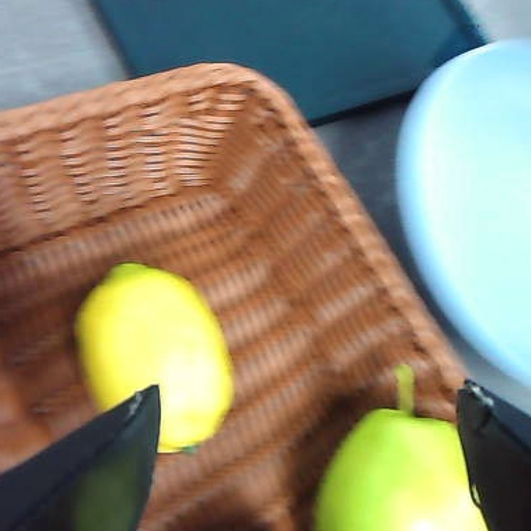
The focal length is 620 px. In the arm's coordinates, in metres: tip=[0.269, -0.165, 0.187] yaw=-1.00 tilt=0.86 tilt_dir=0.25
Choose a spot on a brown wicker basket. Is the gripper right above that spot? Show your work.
Brown wicker basket: pixel (193, 172)
Where the gripper would land: (180, 495)
Offset right in the picture ≈ -0.009 m, ignoring height (the point only appears right of the landing spot because of the viewpoint)
Offset up in the picture ≈ 0.159 m
Picture right, in the arm's axes = (cos(yaw), sin(yaw)) = (cos(-1.00), sin(-1.00)) = (0.540, -0.841)
Picture up, in the arm's axes = (-sin(yaw), cos(yaw)) = (0.841, 0.540)
Move = offset right · picture right + offset up · picture up = -0.009 · (0.540, -0.841) + 0.159 · (0.841, 0.540) = (0.129, 0.093) m
New position = tip + move = (0.269, -0.165) + (0.129, 0.093) = (0.398, -0.072) m
Distance to move = √(0.129² + 0.093²) = 0.159 m
Lined up (within 0.02 m)? 0.159 ≥ 0.02, so no
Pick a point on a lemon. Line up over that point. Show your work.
Lemon: pixel (146, 330)
Where the gripper would land: (180, 495)
Offset right in the picture ≈ -0.027 m
Offset up in the picture ≈ 0.053 m
Picture right, in the arm's axes = (cos(yaw), sin(yaw)) = (cos(-1.00), sin(-1.00)) = (0.540, -0.841)
Picture up, in the arm's axes = (-sin(yaw), cos(yaw)) = (0.841, 0.540)
Move = offset right · picture right + offset up · picture up = -0.027 · (0.540, -0.841) + 0.053 · (0.841, 0.540) = (0.030, 0.051) m
New position = tip + move = (0.269, -0.165) + (0.030, 0.051) = (0.299, -0.114) m
Distance to move = √(0.030² + 0.051²) = 0.059 m
Already lined up (within 0.02 m)? 0.059 ≥ 0.02, so no
